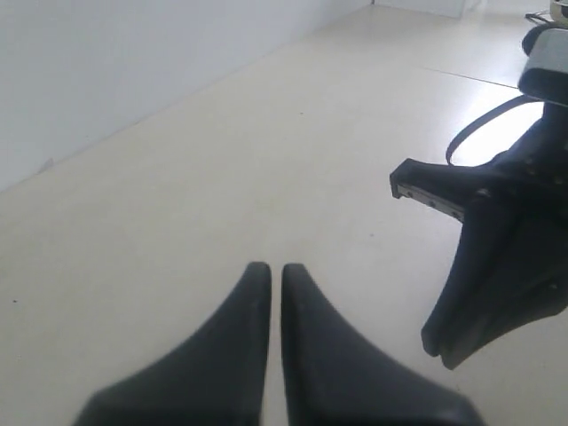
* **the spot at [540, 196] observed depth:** 21 centimeters
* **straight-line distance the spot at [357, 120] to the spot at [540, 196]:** 42 centimeters
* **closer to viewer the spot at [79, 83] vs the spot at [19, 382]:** the spot at [19, 382]
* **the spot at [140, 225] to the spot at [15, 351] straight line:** 15 centimeters
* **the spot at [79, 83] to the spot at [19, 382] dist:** 34 centimeters
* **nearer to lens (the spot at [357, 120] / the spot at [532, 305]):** the spot at [532, 305]
